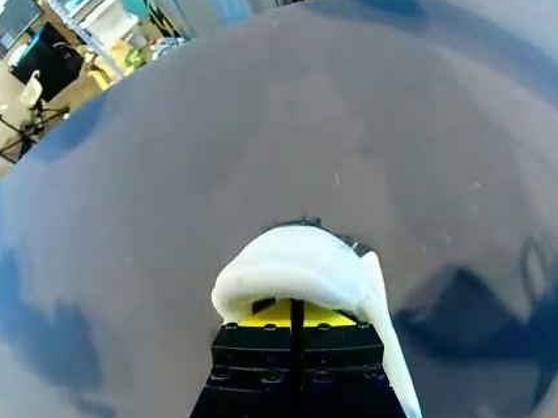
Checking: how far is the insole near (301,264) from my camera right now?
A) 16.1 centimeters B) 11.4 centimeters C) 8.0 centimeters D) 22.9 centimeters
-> C
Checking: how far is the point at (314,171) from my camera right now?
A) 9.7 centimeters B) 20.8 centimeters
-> B
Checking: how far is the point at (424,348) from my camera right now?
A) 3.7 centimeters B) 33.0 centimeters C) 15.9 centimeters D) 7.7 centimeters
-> C
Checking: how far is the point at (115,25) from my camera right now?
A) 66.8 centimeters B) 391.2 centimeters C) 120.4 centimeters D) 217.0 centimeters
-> C
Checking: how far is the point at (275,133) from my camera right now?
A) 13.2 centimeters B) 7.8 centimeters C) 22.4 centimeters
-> C
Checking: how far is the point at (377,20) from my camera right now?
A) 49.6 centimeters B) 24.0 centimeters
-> B
